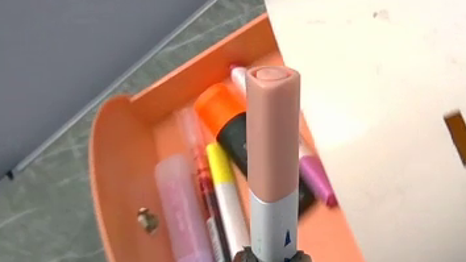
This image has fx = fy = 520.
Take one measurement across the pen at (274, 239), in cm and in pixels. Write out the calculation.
True size ~ 1.1 cm
Edges: (252, 239), (295, 239)
Apparent size = 295 - 252 = 43 px
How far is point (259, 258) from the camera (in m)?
0.136
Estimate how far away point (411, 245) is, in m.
0.218
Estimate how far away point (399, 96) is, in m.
0.215
